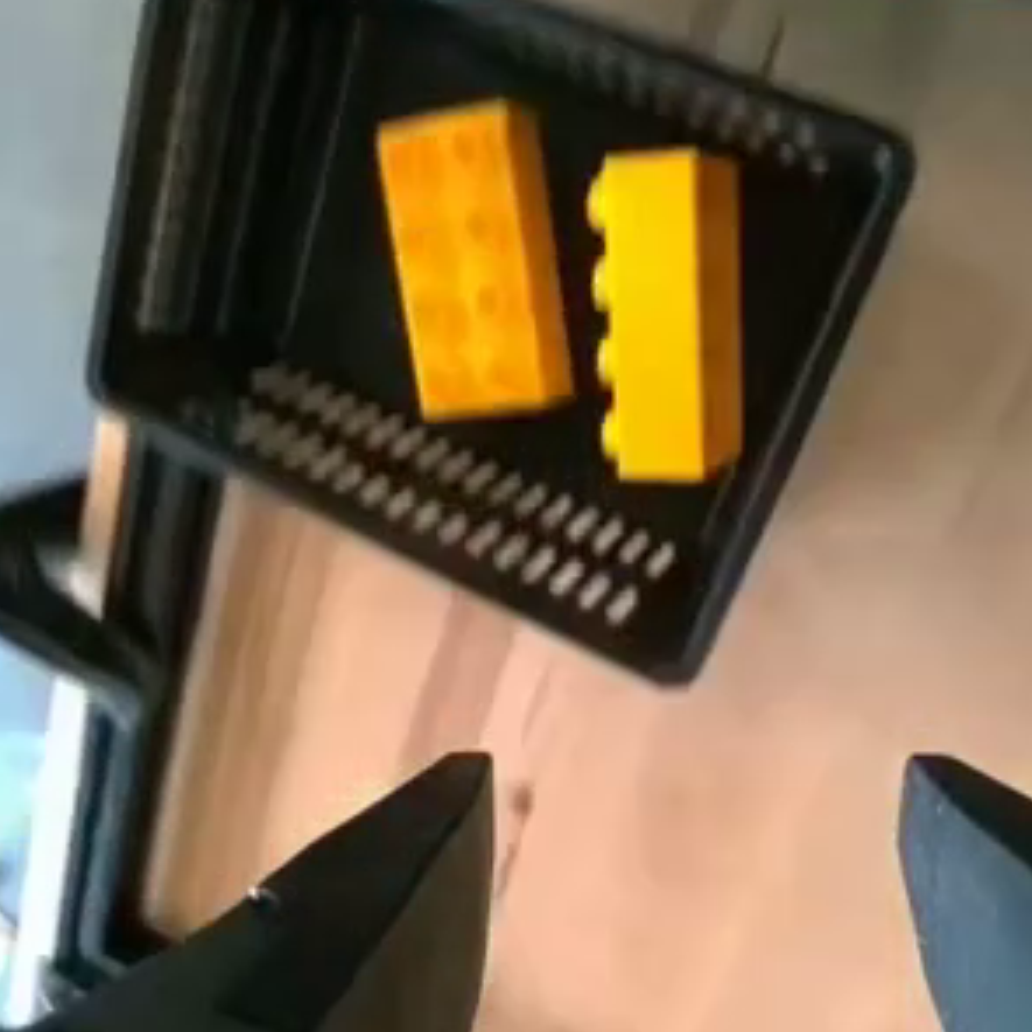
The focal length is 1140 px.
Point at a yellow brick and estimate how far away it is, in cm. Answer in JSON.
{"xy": [460, 155], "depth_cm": 24.2}
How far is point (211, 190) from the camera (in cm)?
25.6
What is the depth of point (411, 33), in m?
0.26
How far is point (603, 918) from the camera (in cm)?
32.0
